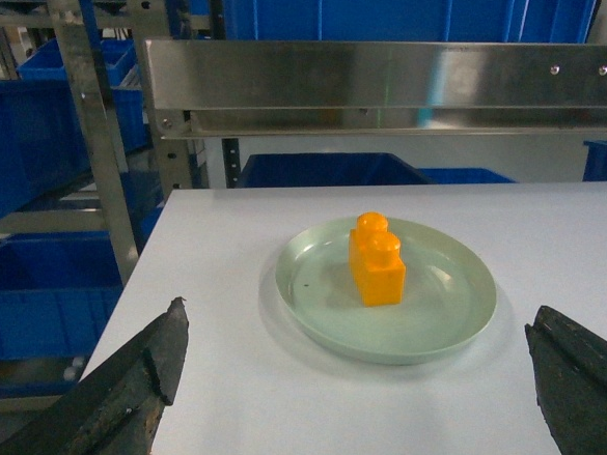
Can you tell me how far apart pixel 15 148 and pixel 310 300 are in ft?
1.734

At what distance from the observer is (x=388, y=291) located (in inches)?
13.02

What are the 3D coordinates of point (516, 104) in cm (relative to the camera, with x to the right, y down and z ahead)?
(24.7, -14.3, 48.2)

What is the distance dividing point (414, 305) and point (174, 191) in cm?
34.6

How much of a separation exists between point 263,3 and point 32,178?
18.40 inches

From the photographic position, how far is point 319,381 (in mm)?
282

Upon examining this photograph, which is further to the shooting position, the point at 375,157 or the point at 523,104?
the point at 375,157

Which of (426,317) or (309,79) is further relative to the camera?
(309,79)

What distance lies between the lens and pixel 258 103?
466mm

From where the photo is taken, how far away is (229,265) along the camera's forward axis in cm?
39.5

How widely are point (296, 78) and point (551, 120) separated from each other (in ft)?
1.036

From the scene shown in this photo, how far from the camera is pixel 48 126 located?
0.714 m

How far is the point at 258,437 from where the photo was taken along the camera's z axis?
0.820 feet

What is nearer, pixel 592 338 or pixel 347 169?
pixel 592 338

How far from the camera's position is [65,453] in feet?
0.208

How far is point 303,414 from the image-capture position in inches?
10.33

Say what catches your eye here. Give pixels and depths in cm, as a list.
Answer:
- orange-yellow block (377,261): 32.2 cm
- pale green plate (444,299): 34.3 cm

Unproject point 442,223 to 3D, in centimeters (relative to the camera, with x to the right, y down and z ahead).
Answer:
(15.4, -0.4, 46.2)
